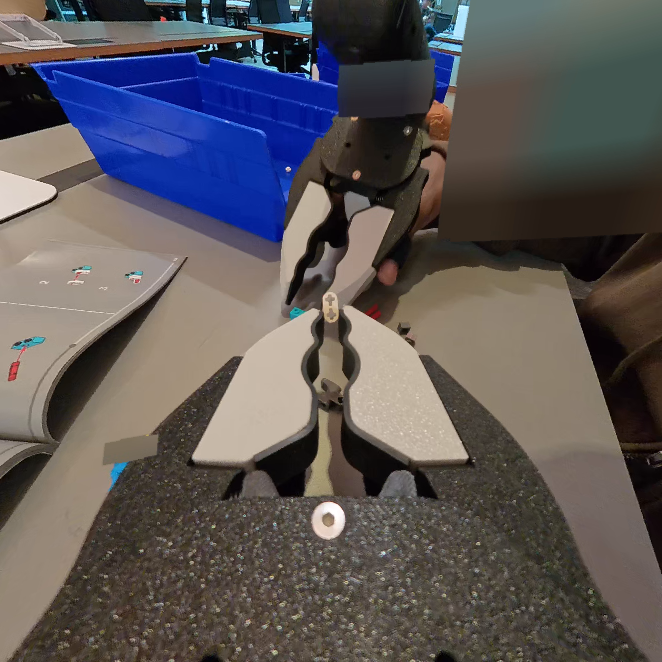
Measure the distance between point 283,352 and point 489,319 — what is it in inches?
8.74

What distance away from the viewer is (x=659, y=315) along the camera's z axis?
0.194 metres

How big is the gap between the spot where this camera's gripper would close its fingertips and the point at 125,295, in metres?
0.173

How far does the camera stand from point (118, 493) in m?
0.057

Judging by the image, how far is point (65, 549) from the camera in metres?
0.127

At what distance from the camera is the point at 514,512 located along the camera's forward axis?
0.054m

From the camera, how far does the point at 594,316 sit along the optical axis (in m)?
0.248

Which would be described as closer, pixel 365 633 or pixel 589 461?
pixel 365 633

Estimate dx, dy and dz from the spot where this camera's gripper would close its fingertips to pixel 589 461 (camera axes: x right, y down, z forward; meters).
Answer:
(0.163, 0.091, 0.031)

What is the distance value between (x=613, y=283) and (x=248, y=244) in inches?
13.39

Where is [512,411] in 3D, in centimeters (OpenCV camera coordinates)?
(12.6, 5.6, 19.3)

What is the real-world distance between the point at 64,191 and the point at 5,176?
0.249ft

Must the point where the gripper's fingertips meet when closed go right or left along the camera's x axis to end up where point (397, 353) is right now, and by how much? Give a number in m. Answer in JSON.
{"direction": "right", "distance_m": 0.024}

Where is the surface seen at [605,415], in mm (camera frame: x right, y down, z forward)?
(195, 60, 197)

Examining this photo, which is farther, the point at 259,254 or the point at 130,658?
the point at 259,254

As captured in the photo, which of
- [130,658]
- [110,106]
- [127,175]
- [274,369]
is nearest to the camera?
[130,658]

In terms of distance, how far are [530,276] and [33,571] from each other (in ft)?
1.379

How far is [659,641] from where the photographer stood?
12.5cm

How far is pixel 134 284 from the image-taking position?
229 millimetres

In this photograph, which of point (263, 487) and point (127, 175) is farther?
point (127, 175)

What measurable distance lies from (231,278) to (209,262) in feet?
0.106

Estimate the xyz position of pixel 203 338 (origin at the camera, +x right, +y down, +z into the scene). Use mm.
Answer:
(-96, 5, 210)

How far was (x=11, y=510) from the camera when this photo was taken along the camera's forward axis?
0.134 meters

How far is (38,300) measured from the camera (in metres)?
0.197

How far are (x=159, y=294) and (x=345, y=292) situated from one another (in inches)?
6.24

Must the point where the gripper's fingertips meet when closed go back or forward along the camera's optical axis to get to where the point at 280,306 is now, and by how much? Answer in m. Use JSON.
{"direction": "forward", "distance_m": 0.093}

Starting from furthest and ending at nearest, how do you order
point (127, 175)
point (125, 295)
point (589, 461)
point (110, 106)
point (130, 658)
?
point (127, 175) → point (110, 106) → point (125, 295) → point (589, 461) → point (130, 658)
